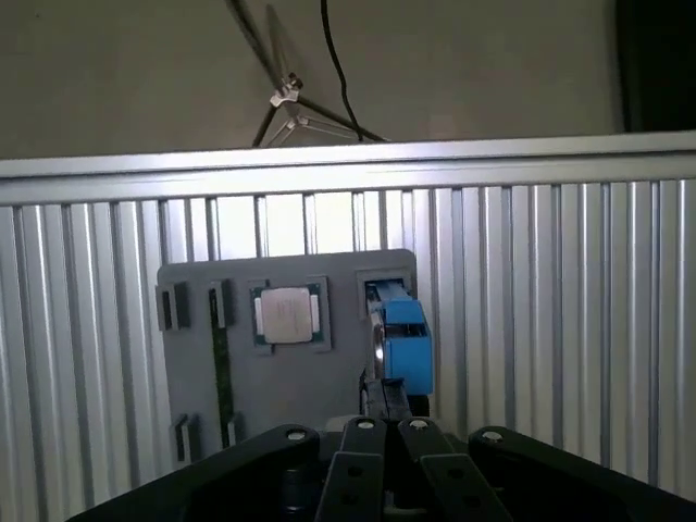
From where the picture was taken, the spot at pixel (651, 34) is about 1012 millimeters away.
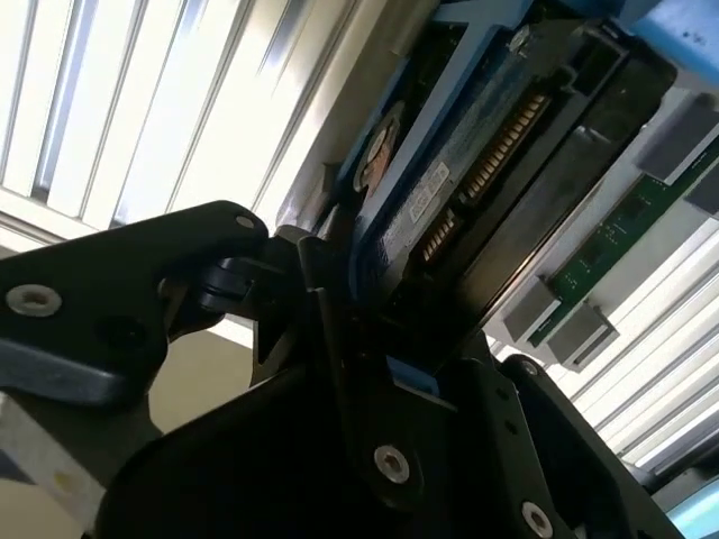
From where the picture was taken, the spot at pixel (507, 405) is about 88 millimeters away.
